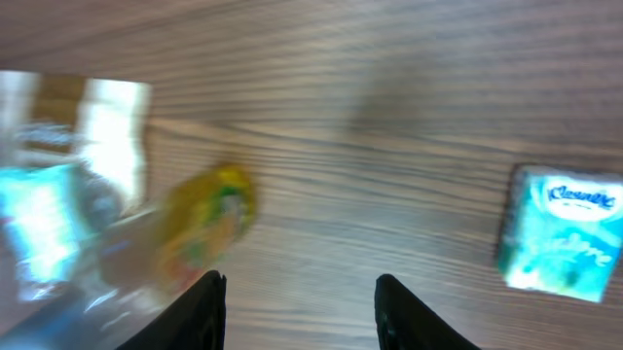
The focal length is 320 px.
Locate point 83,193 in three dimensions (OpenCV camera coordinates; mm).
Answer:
(-178, 16, 246)

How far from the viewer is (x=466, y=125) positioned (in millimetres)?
200

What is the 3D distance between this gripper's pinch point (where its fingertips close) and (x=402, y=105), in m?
0.150

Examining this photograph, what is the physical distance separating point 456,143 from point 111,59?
269 mm

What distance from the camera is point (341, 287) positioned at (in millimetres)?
265

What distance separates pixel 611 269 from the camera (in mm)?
179

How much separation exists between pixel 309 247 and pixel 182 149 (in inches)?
5.23

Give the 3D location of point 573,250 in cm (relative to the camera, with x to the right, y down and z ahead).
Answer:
(15.3, 4.4, 18.0)

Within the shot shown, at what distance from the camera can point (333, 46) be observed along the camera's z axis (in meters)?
0.205

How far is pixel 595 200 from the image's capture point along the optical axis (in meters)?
0.170

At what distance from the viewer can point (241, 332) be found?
1.025 ft

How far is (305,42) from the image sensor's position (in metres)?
0.209

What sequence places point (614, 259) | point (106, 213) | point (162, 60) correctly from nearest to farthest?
point (614, 259) < point (162, 60) < point (106, 213)

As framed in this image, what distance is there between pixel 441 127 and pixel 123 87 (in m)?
0.245

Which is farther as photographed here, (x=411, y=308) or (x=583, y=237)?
(x=583, y=237)

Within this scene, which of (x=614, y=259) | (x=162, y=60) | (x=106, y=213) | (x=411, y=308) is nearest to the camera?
(x=411, y=308)

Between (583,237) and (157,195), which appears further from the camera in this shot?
(157,195)

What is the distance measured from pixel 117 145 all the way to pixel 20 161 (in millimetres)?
100

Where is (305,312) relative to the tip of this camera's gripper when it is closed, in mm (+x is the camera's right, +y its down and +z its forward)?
(-3, 91, 188)

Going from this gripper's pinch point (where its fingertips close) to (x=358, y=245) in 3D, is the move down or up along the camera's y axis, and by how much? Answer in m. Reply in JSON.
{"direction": "down", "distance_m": 0.022}

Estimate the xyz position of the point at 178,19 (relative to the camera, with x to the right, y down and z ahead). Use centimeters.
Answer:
(-9.4, -11.1, 22.6)

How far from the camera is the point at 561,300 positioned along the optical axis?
0.220 metres

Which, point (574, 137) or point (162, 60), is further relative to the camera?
point (162, 60)

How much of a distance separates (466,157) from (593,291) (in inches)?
4.14

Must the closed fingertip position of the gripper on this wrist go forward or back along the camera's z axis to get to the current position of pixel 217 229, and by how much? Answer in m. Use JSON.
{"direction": "forward", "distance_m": 0.123}

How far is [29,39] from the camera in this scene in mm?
266

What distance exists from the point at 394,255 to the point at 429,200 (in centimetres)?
5.2
